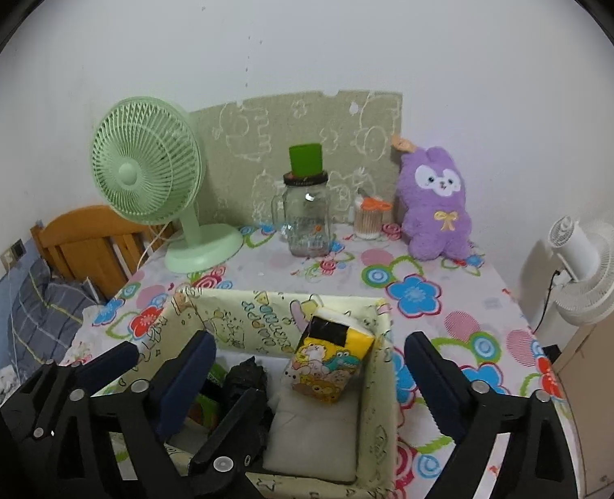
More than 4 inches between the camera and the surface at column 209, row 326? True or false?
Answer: True
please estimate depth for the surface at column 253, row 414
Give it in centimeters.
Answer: The camera is 8.9 centimeters from the surface at column 253, row 414.
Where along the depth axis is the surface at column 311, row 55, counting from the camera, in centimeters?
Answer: Its depth is about 37.2 centimeters.
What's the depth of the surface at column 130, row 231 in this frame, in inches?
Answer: That's 22.7 inches.
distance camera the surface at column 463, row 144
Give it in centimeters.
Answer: Around 42.0 centimeters.
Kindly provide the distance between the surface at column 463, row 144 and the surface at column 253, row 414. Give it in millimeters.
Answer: 566 millimeters
